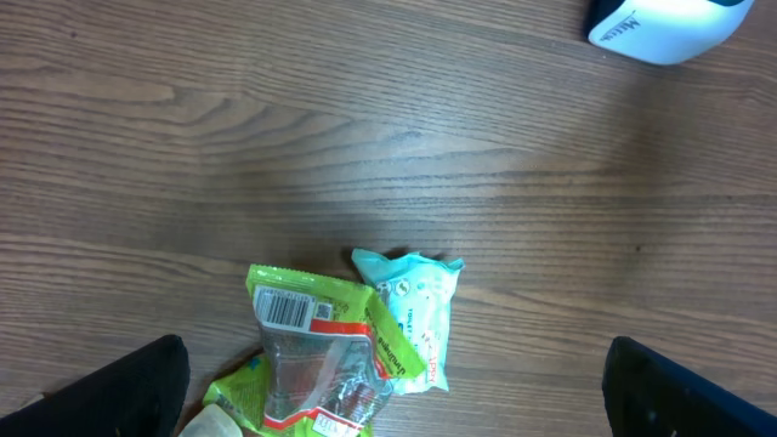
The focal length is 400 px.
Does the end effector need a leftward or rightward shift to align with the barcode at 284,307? left
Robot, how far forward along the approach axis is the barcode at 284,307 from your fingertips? 0.125 meters
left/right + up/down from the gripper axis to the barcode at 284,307 0.065 meters to the left / 0.085 meters down
